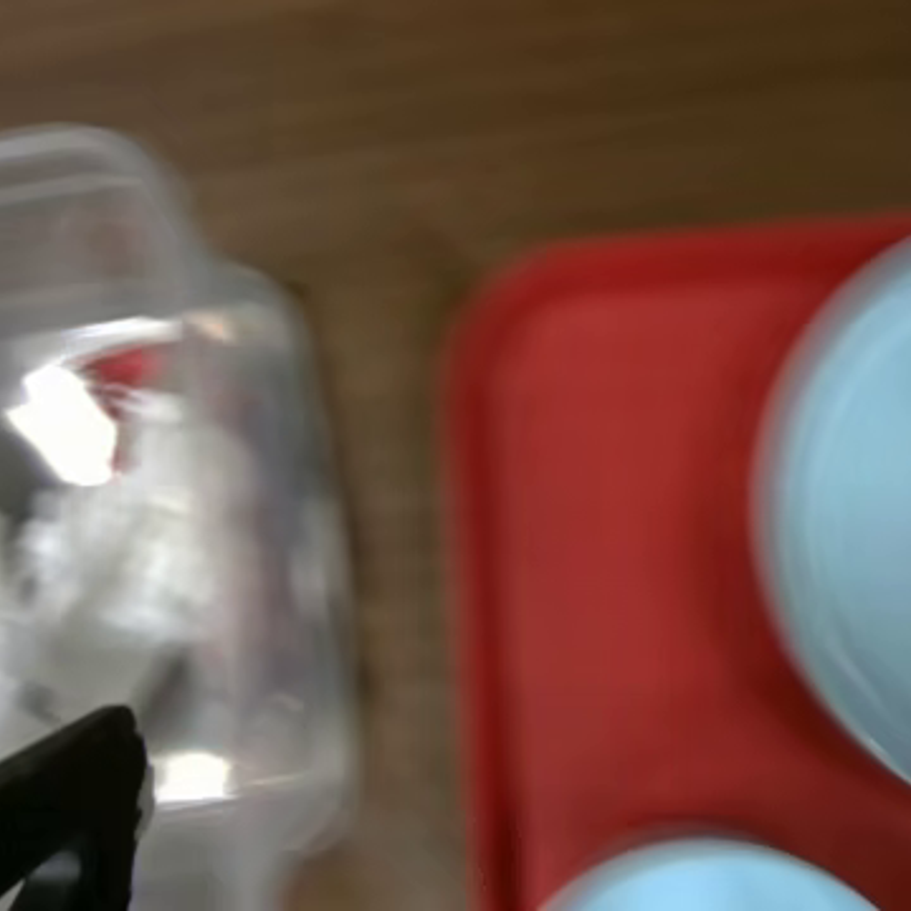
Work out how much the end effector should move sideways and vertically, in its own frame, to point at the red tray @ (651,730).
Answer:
right 0.033 m, down 0.117 m
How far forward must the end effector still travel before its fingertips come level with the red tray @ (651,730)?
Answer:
0.123 m
